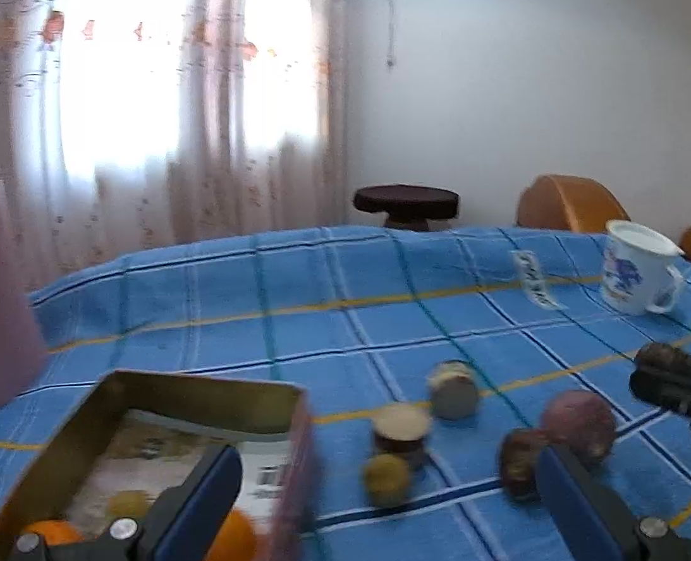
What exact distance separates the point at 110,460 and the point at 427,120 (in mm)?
2558

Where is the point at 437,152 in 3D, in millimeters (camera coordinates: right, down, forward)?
(581, -862, 2415)

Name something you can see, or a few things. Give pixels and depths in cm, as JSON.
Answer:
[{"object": "purple fruit", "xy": [578, 422], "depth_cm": 17.3}, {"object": "pink tin box", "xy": [278, 515], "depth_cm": 12.9}, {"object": "white mug", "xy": [636, 278], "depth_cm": 36.1}, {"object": "dark stool", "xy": [406, 201], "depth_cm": 204.1}, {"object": "small yellow-green fruit", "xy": [126, 504], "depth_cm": 15.1}, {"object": "dark fruit", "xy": [518, 462], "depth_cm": 17.3}]

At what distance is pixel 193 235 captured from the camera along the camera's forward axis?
1.358 metres

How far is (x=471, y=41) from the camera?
2.073m

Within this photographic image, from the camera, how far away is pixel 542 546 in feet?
0.458

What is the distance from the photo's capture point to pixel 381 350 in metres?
0.321

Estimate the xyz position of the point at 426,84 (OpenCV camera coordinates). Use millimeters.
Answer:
(489, -1310, 2283)

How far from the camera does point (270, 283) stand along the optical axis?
15.68 inches

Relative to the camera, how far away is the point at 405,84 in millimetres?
2324

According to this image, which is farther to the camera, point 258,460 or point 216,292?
point 216,292

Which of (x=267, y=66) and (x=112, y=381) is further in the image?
(x=267, y=66)

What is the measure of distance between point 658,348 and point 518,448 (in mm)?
96

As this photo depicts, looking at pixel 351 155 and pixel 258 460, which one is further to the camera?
pixel 351 155

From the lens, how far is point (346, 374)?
0.947ft

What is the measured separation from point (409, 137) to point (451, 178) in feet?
1.274

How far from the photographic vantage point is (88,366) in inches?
12.10

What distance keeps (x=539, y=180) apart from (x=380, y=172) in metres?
1.205
